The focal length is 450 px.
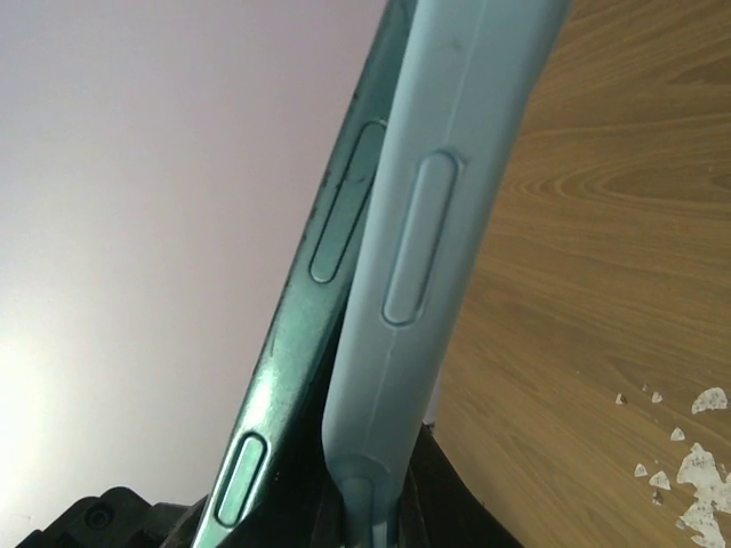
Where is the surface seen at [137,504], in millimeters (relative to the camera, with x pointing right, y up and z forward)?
(-75, -74, 144)

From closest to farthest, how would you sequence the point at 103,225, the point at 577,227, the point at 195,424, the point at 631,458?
the point at 631,458
the point at 577,227
the point at 103,225
the point at 195,424

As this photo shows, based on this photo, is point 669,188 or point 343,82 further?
point 343,82

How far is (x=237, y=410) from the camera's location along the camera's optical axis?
703mm

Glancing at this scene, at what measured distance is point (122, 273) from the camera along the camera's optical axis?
630mm

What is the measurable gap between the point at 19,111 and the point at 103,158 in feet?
0.355

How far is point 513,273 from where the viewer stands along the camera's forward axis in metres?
0.515

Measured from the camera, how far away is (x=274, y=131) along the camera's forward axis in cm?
64.1

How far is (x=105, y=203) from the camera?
60.9 cm

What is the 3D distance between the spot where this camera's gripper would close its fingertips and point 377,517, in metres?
0.035

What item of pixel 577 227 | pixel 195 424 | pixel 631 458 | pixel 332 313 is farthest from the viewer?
pixel 195 424

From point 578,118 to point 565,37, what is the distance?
9.3 cm

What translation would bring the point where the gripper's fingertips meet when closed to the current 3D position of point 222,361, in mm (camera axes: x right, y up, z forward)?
(-223, -98, 588)

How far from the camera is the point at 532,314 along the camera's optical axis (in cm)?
47.4

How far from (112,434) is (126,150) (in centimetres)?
41.9

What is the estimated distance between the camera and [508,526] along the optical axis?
497 millimetres

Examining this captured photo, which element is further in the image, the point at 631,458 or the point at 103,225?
the point at 103,225

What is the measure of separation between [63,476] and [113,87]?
1.869 feet

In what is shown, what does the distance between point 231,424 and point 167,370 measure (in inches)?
5.15

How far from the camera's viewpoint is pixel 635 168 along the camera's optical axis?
349mm

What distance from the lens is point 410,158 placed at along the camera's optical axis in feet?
0.151

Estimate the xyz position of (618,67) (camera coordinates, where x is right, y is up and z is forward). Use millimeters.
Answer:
(211, 175, 372)

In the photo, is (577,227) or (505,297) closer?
(577,227)

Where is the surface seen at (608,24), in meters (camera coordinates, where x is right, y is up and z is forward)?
(0.210, 0.220, 0.386)

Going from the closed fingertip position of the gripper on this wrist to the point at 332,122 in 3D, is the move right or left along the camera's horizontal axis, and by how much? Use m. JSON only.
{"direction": "left", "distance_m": 0.051}

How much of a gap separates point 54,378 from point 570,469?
67.6 cm

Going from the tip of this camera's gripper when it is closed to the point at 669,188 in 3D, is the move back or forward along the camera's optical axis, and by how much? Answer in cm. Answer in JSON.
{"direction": "forward", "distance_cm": 22.3}
